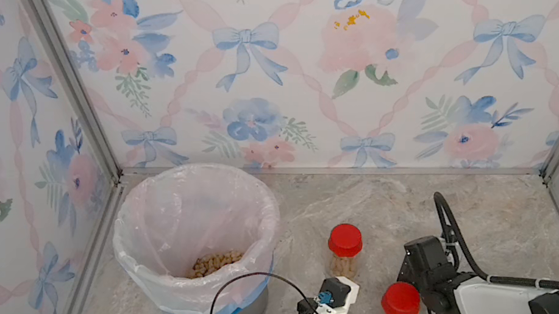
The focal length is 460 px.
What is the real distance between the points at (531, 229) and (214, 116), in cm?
82.6
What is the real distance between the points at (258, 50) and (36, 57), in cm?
45.1
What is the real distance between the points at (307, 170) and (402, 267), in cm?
42.8
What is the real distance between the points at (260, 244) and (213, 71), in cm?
50.7
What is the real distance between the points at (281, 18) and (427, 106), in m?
0.41
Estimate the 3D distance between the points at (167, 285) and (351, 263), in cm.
44.6
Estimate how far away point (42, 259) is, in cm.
94.3
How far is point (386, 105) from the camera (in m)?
1.11
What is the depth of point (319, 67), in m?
1.04
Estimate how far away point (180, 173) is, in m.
0.85
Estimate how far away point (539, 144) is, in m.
1.21
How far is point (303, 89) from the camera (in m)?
1.08
